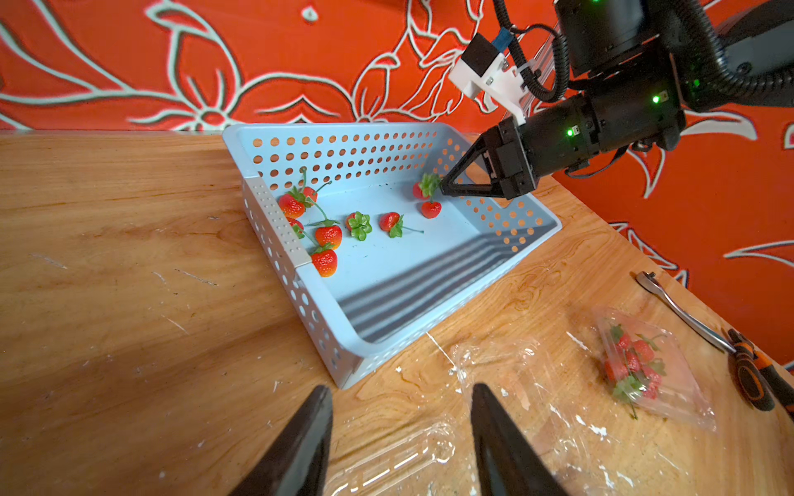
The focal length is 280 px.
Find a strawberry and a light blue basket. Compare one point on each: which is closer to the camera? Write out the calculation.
Strawberry: pixel (431, 207), depth ≈ 37.4 cm
Light blue basket: pixel (401, 283), depth ≈ 28.8 cm
Comparison: 28.8 < 37.4
Closer: light blue basket
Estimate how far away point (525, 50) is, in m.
0.61
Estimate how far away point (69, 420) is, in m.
0.15
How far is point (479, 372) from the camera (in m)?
0.25
